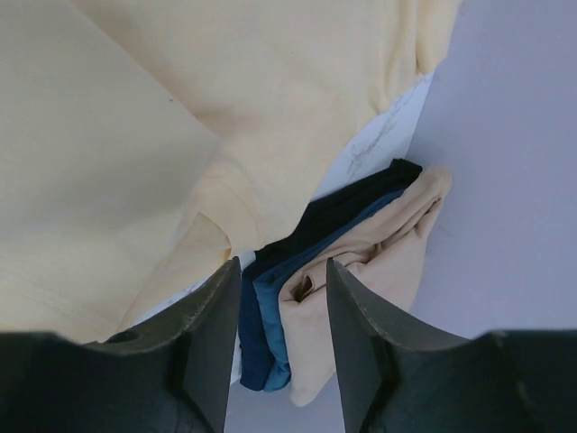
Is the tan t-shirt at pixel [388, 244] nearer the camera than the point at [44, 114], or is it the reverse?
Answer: point at [44, 114]
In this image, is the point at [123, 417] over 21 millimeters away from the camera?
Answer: Yep.
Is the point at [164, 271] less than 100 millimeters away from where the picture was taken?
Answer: Nope.
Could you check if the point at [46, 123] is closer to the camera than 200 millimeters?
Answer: Yep.
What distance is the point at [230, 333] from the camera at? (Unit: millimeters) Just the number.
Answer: 121
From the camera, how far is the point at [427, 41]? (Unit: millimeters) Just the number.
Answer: 267
